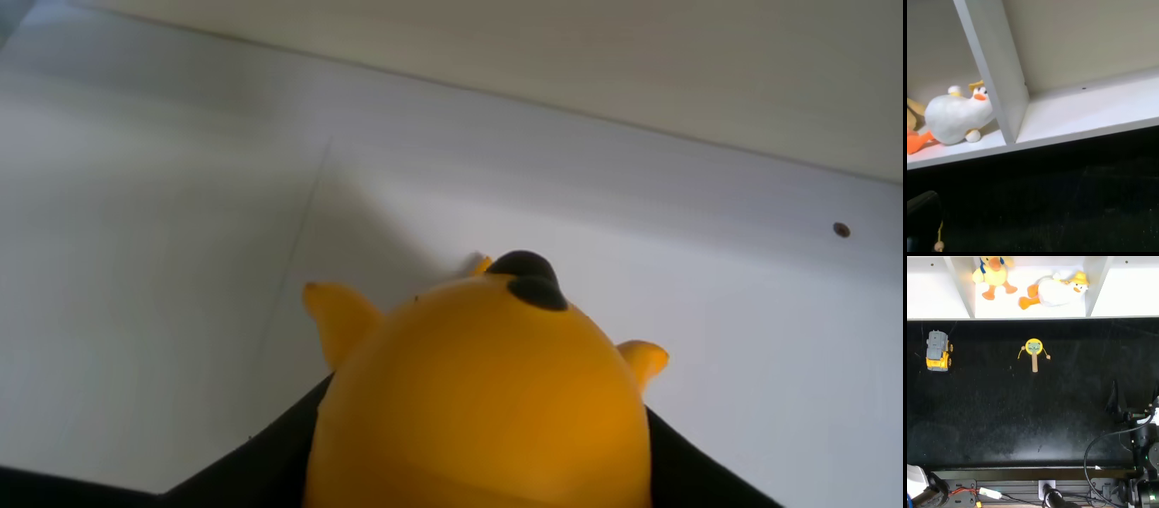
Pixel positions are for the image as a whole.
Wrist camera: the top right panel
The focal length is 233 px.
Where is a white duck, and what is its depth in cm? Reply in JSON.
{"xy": [957, 118], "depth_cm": 33.4}
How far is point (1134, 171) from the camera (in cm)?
34.5
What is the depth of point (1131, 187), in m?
0.32
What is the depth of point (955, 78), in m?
0.45
